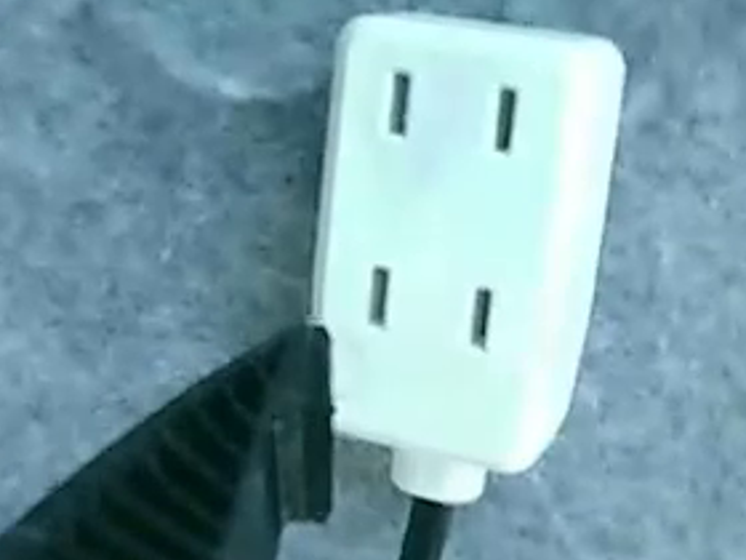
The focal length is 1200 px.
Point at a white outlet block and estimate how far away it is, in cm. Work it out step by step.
Pixel: (467, 233)
Endpoints: (317, 241), (594, 279)
Apparent size = sqrt((594 - 317)**2 + (279 - 241)**2) = 280 px
Actual size ~ 3.2 cm
Distance = focal length * actual size / apparent size = 1200 * 3.2 / 280 = 13.7 cm
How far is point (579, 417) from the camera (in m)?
0.151
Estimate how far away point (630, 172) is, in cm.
14.6
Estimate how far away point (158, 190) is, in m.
0.148
